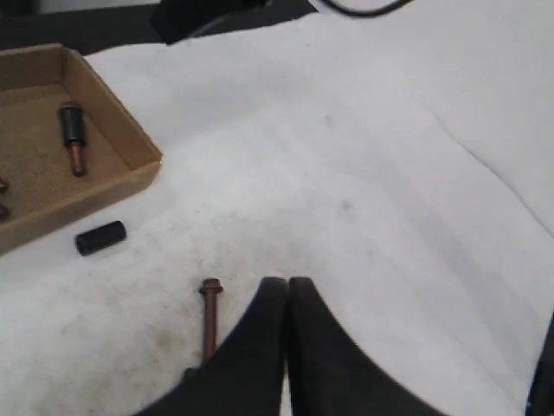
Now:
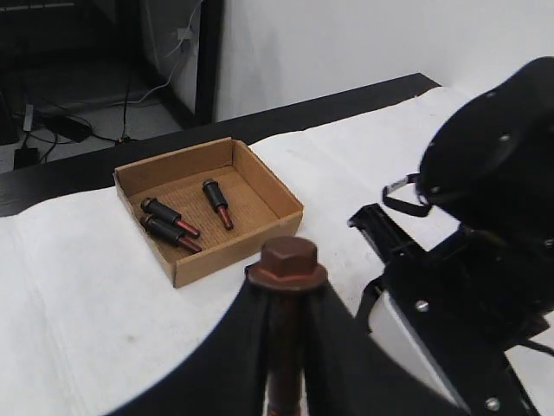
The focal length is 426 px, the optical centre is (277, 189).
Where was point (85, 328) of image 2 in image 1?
out of view
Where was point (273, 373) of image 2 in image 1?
moved
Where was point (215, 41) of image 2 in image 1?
out of view
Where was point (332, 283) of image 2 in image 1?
[193, 252]
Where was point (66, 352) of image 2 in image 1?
out of view
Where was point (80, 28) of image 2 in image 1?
out of view
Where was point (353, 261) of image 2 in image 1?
[218, 223]
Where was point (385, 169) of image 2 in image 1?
[258, 108]
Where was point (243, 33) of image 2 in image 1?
out of view
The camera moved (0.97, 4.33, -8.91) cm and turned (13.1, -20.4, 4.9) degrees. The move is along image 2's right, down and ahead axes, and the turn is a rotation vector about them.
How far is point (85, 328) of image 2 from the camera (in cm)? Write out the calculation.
In image 1: out of view, so can't triangulate
Estimated depth ≈ 37.2 cm
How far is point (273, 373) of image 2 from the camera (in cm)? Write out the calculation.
In image 1: it moved, so can't triangulate
Estimated depth ≈ 10.9 cm
